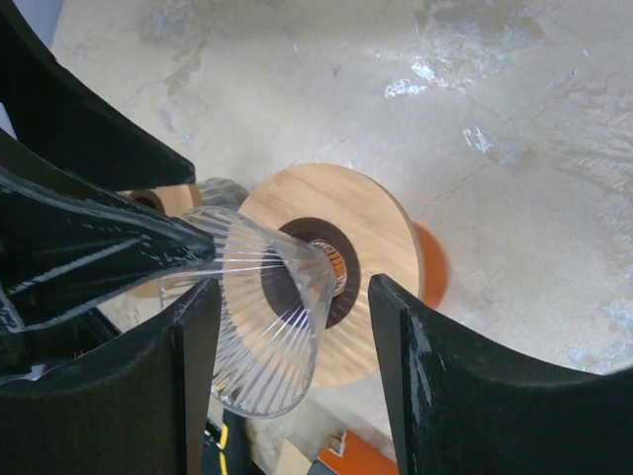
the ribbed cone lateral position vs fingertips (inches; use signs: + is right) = -0.4
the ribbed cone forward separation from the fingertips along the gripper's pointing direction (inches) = 2.9
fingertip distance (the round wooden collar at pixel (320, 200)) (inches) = 3.8
